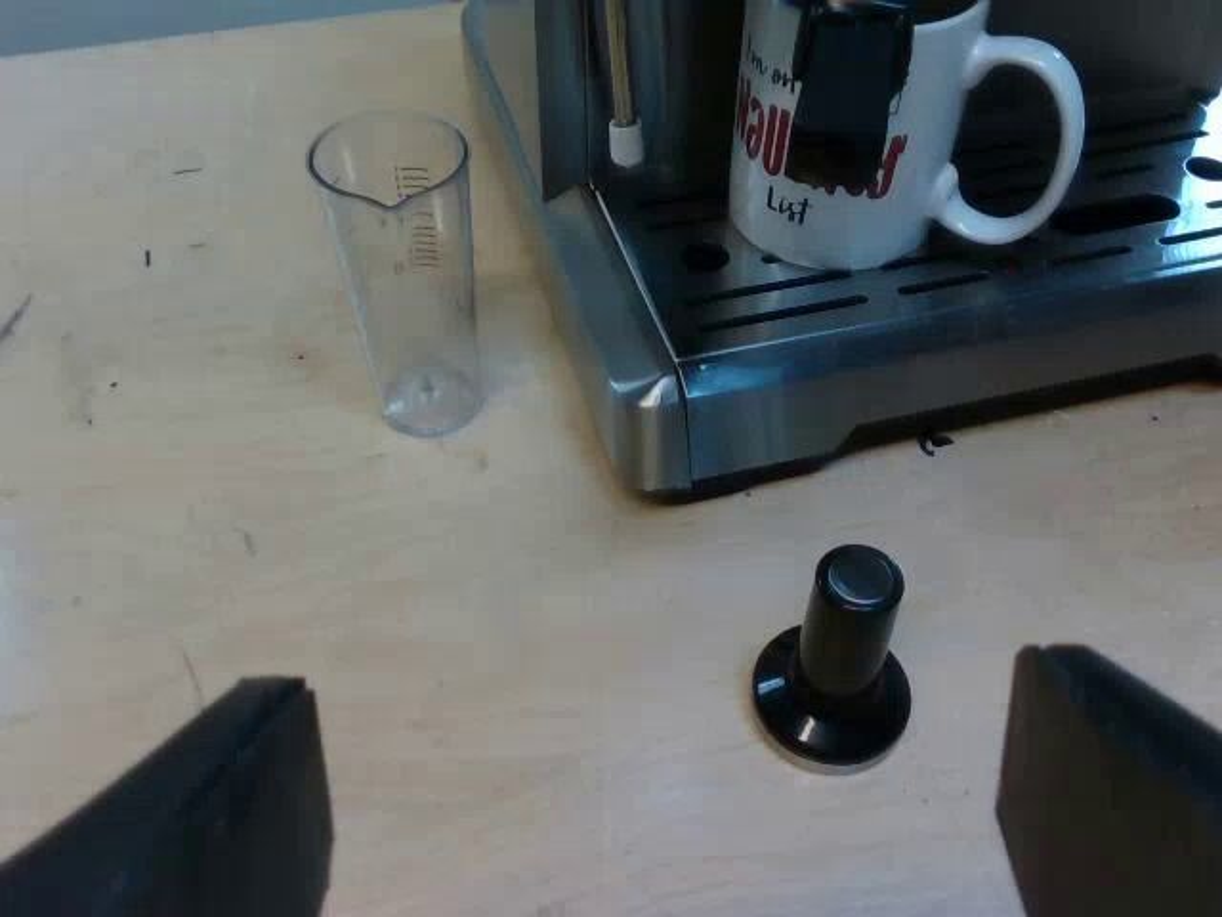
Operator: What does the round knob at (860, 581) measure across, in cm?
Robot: 2.3
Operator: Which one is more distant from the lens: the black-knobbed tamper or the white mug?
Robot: white mug
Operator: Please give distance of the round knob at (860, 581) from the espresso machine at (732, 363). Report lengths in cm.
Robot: 10.6
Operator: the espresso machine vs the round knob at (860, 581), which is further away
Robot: espresso machine
